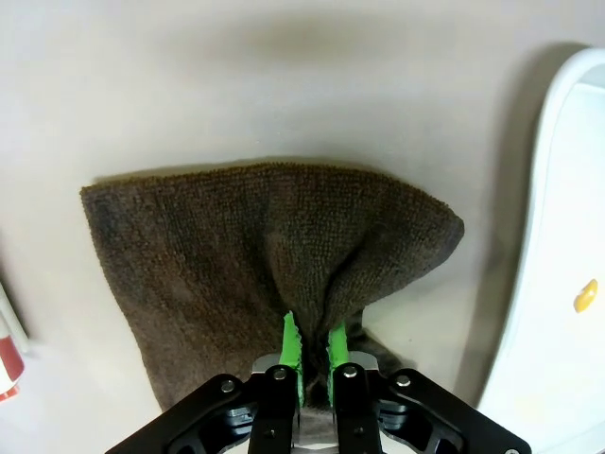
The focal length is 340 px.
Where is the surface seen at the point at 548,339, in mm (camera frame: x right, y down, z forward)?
(152, 65, 168)

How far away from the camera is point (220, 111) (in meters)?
0.124

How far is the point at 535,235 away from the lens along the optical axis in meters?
0.112

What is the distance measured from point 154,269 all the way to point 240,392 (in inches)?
2.84

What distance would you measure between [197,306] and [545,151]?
0.511ft

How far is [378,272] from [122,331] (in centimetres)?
14.0

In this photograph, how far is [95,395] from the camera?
0.195m

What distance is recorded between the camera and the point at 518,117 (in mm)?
122

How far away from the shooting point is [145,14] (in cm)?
10.7

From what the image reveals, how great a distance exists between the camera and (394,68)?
0.117 metres

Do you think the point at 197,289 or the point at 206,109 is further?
the point at 197,289

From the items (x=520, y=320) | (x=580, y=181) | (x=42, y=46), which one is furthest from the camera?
(x=520, y=320)

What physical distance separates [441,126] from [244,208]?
8.5 cm

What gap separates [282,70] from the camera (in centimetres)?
11.8

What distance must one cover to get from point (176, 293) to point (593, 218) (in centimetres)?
21.5

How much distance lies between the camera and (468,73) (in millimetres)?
116

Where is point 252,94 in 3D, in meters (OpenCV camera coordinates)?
(-0.019, -0.053, 0.122)

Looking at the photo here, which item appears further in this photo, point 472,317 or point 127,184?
point 472,317

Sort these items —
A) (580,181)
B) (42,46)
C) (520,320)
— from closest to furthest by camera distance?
1. (42,46)
2. (580,181)
3. (520,320)

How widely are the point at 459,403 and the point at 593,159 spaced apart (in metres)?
0.136

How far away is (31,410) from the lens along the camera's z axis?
218mm

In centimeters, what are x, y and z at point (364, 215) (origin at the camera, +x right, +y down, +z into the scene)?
(2.3, -0.7, 12.6)

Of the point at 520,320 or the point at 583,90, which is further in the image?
the point at 520,320
